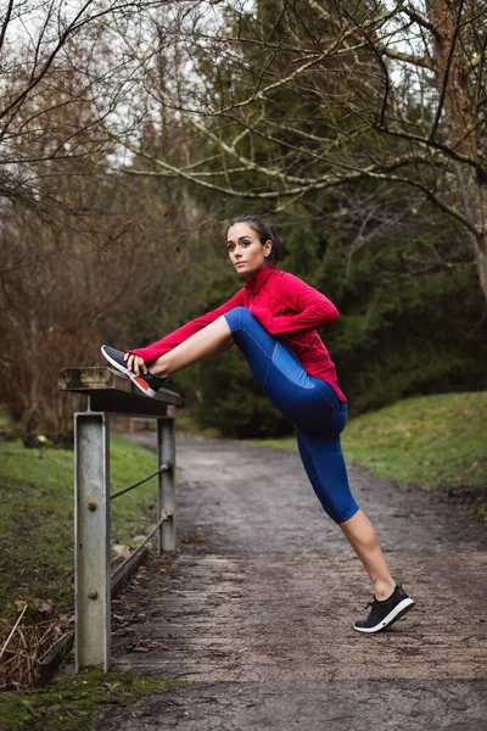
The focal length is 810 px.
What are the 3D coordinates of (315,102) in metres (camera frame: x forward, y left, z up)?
(6.28, -0.56, 2.04)

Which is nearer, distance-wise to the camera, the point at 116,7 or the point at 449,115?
the point at 116,7

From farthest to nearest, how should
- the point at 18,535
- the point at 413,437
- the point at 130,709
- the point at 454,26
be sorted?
the point at 413,437
the point at 18,535
the point at 454,26
the point at 130,709

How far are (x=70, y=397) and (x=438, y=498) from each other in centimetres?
862

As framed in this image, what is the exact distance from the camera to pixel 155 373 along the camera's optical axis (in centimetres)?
361

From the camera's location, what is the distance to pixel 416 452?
52.7 feet

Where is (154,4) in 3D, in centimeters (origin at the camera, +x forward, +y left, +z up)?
(445, 49, 199)

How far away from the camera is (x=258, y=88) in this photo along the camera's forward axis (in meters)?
5.83

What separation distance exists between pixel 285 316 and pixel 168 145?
193 inches

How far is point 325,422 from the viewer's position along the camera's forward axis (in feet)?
12.5

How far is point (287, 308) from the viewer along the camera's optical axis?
12.4 feet

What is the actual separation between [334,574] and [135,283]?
14111mm

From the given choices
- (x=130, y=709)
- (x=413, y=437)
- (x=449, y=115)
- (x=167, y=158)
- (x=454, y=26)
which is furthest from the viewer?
(x=413, y=437)

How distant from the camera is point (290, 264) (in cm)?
2400

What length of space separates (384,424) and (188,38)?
54.3 ft

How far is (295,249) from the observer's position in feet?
78.7

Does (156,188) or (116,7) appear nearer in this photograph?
(116,7)

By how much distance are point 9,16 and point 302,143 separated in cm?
569

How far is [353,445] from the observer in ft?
63.3

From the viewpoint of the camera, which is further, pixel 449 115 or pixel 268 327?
pixel 449 115

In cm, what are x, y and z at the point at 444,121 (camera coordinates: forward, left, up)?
(822, -205, 249)

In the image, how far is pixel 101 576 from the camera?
3412mm

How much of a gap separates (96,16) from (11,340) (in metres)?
13.4
